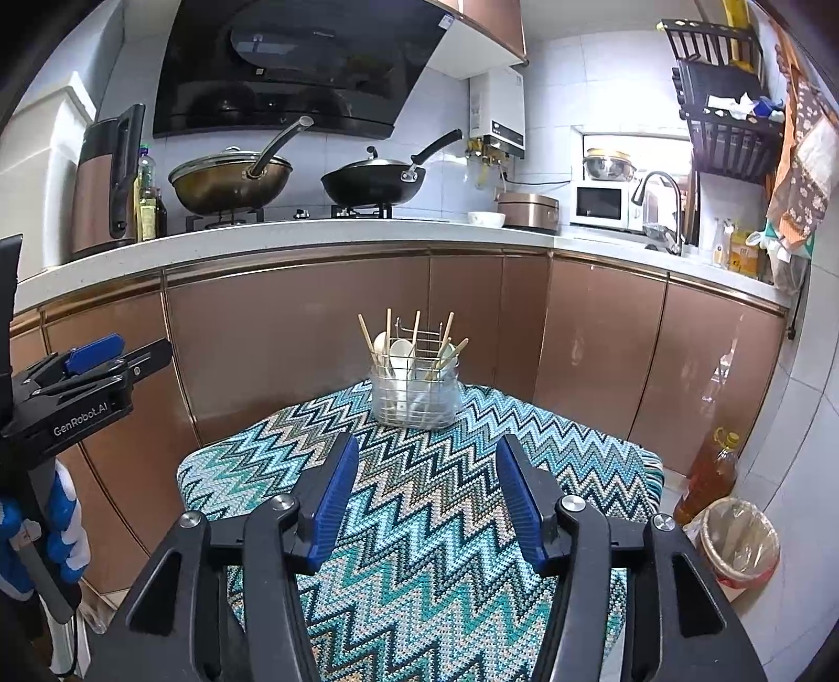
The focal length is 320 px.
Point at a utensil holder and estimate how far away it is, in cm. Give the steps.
Position in the image: (412, 394)
Opposite edges: (370, 384), (457, 374)
Size in pixels = √((457 − 370)² + (384 − 374)²) = 88 px
True size ≈ 14.3 cm
Distance from the camera = focal length × true size ÷ size in pixels = 320 × 14.3 ÷ 88 = 52.0 cm
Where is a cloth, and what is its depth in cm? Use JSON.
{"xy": [426, 590], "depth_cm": 25.9}
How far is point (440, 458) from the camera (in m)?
0.470
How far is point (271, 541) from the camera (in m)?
0.062
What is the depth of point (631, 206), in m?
1.196
